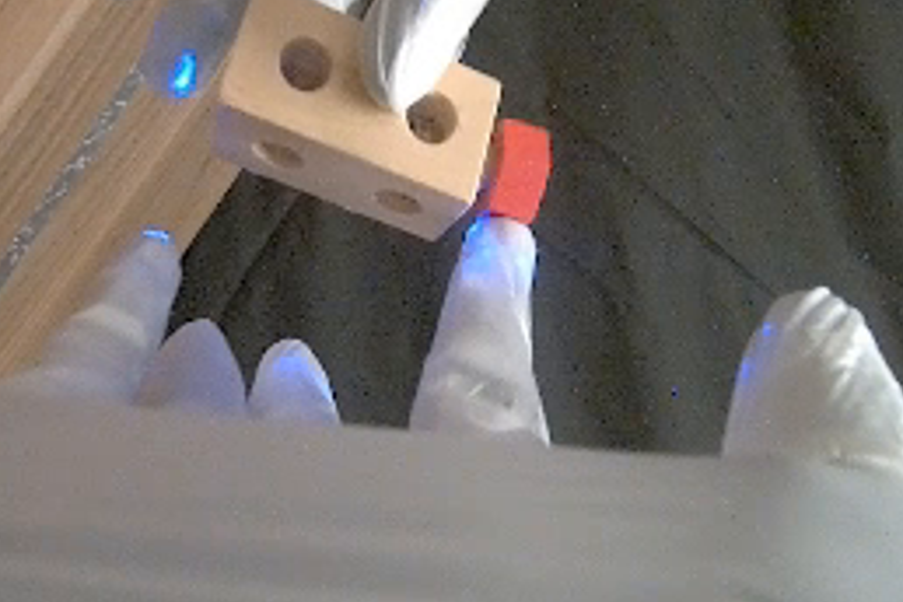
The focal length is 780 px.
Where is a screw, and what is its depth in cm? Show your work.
Pixel: (512, 176)
Endpoints: (506, 217), (530, 122)
Apparent size = sqrt((530 - 506)^2 + (217 - 122)^2) = 98 px
Physical size ≈ 2.3 cm
Depth = focal length * physical size / apparent size = 780 * 2.3 / 98 = 18.3 cm
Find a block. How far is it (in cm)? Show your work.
Pixel: (362, 103)
Endpoints: (225, 62), (486, 174)
Apparent size = sqrt((486 - 225)^2 + (174 - 62)^2) = 284 px
Physical size ≈ 6.3 cm
Depth = focal length * physical size / apparent size = 780 * 6.3 / 284 = 17.3 cm
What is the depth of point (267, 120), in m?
0.172
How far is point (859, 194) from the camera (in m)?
0.711
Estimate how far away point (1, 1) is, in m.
0.285
